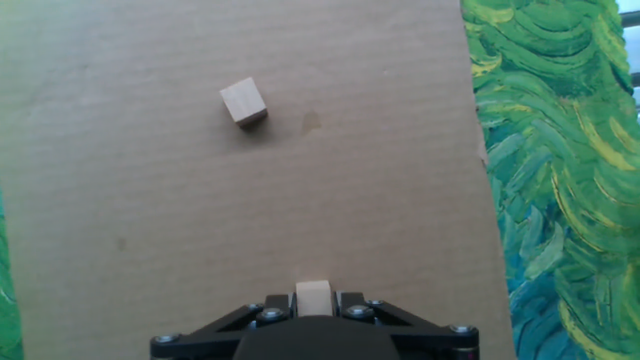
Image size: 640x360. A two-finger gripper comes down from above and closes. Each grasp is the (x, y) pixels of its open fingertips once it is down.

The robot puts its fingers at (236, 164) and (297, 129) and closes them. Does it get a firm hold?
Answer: No

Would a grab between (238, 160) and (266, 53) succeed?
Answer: Yes

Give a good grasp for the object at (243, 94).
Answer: [[214, 120], [277, 89]]

